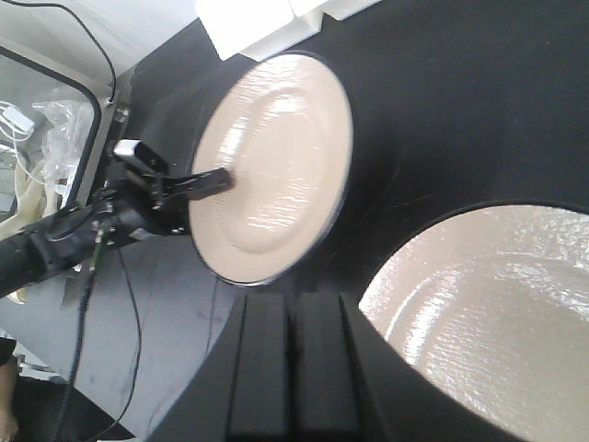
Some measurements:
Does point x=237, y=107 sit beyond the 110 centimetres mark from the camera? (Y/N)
N

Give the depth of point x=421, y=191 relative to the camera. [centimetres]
37.7 centimetres

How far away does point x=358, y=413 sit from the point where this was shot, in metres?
0.076 metres

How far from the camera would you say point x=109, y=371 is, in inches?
27.2 inches

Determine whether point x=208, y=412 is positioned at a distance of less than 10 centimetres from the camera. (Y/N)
Y

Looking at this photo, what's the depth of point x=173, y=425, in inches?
2.7 inches

